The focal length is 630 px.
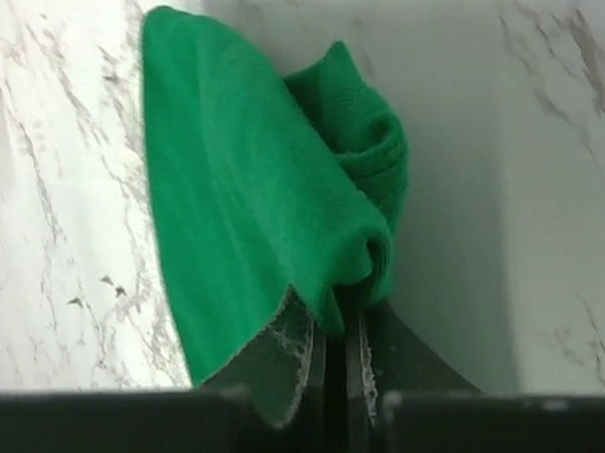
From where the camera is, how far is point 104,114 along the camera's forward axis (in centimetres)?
35.8

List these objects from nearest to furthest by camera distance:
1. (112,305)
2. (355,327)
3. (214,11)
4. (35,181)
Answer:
1. (355,327)
2. (214,11)
3. (112,305)
4. (35,181)

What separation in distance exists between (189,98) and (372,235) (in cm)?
15.3

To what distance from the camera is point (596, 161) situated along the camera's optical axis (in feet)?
0.514

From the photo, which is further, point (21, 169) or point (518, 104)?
point (21, 169)

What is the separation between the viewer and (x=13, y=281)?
0.570 metres

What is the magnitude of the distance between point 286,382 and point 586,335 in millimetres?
123

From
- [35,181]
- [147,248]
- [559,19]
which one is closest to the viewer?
[559,19]

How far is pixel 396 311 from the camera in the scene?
0.226m

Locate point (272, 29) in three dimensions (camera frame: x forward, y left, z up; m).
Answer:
(0.237, 0.011, 0.076)

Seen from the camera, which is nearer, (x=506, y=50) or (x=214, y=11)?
(x=506, y=50)

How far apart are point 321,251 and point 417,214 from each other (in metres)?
0.096

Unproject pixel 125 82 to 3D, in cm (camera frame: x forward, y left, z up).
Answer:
(33.2, 9.3, 7.6)

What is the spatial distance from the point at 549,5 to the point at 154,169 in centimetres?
18.2

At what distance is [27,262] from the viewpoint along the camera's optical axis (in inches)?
20.74

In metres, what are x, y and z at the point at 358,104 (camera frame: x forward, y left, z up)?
(0.171, -0.016, 0.034)

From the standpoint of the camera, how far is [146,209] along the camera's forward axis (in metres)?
0.351

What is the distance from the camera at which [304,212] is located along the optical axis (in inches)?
5.00

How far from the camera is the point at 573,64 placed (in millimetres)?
154

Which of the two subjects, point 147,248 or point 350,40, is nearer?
point 350,40

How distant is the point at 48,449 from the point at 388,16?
0.183 m

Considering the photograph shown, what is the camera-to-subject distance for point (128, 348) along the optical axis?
41.8 cm

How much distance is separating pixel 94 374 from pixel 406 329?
0.421 metres
